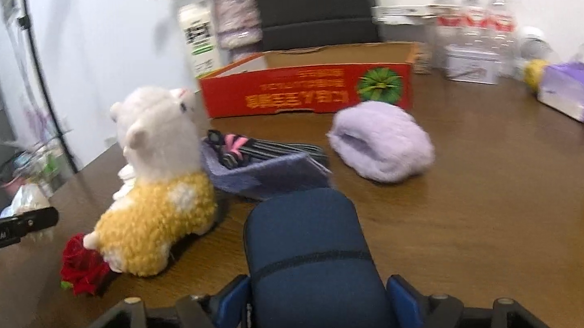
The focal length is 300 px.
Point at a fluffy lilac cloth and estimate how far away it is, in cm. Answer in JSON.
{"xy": [379, 139], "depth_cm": 22.6}
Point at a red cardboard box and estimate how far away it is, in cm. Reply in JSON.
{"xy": [324, 78], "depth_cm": 37.3}
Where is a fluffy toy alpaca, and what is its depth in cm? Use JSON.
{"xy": [170, 202], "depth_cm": 18.5}
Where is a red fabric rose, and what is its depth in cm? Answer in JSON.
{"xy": [84, 270], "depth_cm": 17.0}
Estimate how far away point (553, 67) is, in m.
0.346
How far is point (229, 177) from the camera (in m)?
0.217
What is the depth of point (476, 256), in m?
0.175
